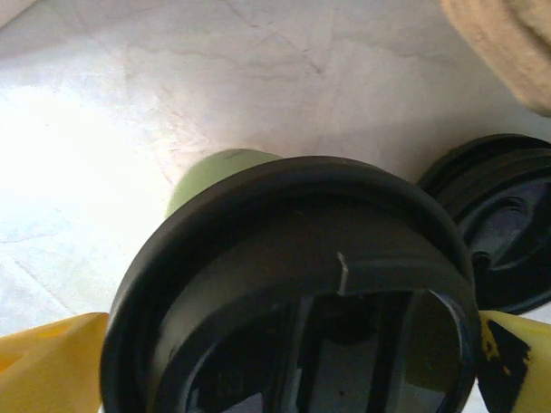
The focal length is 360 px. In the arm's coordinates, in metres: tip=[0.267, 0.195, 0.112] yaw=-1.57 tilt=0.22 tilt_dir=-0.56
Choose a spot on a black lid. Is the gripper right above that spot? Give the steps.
Black lid: pixel (508, 188)
Where the gripper would land: (291, 331)
Gap right in the picture ≈ 0.091 m
Gap up in the picture ≈ 0.023 m
Picture right, in the arm's axes = (cos(yaw), sin(yaw)) = (cos(-1.57), sin(-1.57)) = (0.001, -1.000)
Picture up, in the arm's axes = (-sin(yaw), cos(yaw)) = (1.000, 0.001)
Move = gap right × picture right + gap up × picture up = 0.091 × (0.001, -1.000) + 0.023 × (1.000, 0.001) = (0.023, -0.091) m
Goal = tip + move = (0.267, 0.195) + (0.023, -0.091) = (0.290, 0.104) m
Length of the move = √(0.023² + (-0.091)²) = 0.094 m
Lined up (within 0.02 m)? 0.094 ≥ 0.02, so no
